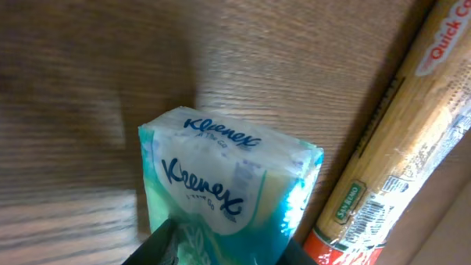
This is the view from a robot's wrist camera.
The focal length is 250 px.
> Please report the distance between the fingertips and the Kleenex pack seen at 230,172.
3.9 cm.
